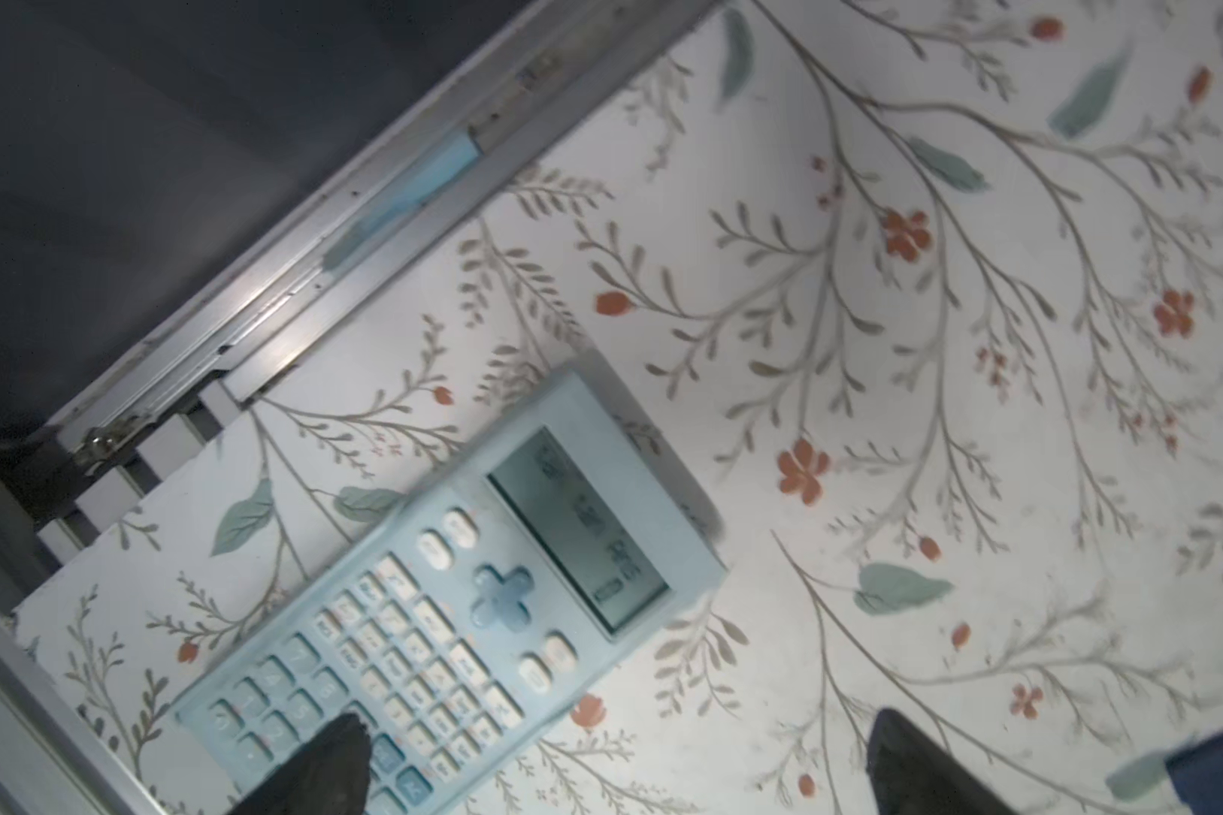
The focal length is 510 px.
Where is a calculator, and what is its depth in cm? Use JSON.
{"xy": [538, 555], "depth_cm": 15.1}
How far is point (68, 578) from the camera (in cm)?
16.6
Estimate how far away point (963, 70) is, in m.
0.154
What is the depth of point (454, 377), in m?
0.162
